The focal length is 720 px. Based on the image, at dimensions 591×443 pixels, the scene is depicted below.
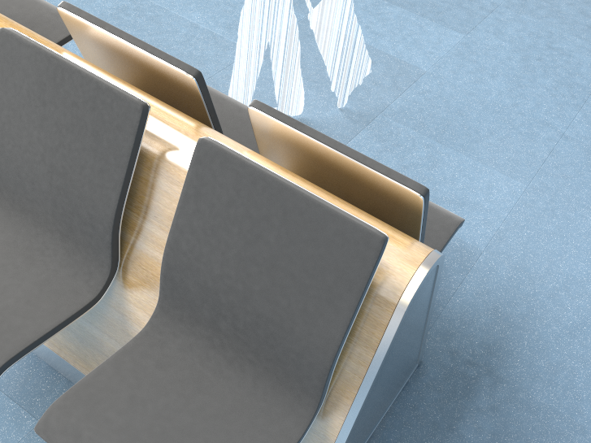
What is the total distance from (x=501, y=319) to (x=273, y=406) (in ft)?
3.63

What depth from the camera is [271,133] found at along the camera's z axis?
1.78 meters

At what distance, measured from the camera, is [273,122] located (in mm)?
1724

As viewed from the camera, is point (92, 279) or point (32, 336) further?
point (92, 279)

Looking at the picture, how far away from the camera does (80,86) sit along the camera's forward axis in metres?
1.75

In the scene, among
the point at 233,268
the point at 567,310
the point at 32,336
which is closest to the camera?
the point at 233,268

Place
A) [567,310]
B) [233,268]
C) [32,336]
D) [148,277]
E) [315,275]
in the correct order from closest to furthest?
1. [315,275]
2. [233,268]
3. [32,336]
4. [148,277]
5. [567,310]

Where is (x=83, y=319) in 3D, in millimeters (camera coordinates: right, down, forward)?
(-599, 275, 2063)

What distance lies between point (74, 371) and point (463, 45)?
269 centimetres

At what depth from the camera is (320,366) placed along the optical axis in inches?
63.6

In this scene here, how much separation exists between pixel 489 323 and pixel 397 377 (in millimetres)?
595

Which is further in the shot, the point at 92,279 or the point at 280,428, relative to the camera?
the point at 92,279

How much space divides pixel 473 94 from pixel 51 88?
228cm

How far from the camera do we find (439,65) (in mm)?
3667

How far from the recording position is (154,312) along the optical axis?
186cm

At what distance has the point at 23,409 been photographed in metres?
2.08

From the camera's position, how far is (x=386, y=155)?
3.09 meters

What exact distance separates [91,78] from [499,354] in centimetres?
157

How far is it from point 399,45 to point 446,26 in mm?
395

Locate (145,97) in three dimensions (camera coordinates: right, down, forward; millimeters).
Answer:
(-392, -325, 1881)

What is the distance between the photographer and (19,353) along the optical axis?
5.71ft

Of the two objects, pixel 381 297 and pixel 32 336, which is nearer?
pixel 381 297

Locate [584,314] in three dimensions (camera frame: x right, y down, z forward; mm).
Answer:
(1038, 333, 2580)
